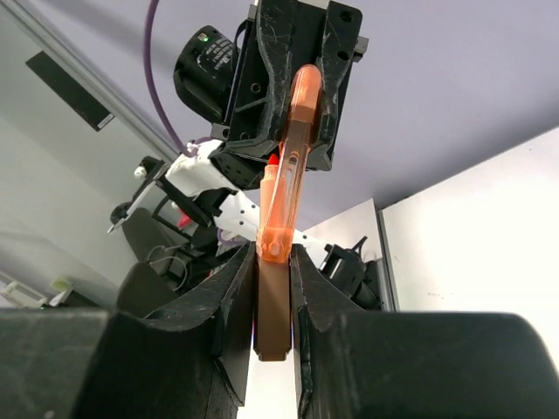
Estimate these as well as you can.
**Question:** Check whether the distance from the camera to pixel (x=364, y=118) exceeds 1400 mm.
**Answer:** no

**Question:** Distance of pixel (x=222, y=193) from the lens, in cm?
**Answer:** 57.1 cm

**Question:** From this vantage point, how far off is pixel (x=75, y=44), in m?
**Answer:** 0.655 m

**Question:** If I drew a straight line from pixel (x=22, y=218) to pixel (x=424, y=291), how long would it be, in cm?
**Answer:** 263.3 cm

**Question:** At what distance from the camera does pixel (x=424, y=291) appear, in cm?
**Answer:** 57.9 cm

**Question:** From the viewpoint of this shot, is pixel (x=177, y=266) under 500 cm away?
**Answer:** yes

